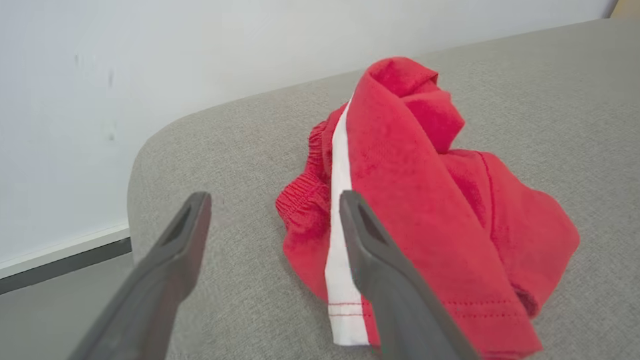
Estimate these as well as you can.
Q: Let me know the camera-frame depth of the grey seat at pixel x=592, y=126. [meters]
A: 0.296 metres
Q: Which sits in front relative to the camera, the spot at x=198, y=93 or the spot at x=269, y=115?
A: the spot at x=269, y=115
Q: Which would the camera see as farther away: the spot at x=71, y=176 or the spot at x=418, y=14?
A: the spot at x=418, y=14
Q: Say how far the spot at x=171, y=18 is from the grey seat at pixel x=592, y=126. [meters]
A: 0.482 metres
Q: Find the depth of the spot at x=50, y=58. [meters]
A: 0.380 metres
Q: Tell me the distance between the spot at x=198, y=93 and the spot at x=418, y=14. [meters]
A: 0.401 metres
